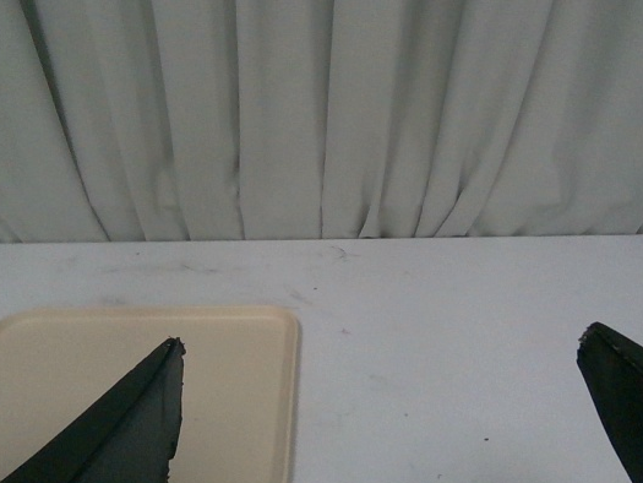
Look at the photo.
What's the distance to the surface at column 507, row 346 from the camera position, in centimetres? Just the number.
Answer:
46.6
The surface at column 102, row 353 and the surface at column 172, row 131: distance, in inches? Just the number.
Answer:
9.2
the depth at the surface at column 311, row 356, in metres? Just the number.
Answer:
0.456
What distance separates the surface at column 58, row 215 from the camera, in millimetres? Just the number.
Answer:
601
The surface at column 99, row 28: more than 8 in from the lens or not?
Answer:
Yes
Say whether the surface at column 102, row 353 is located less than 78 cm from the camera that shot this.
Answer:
Yes
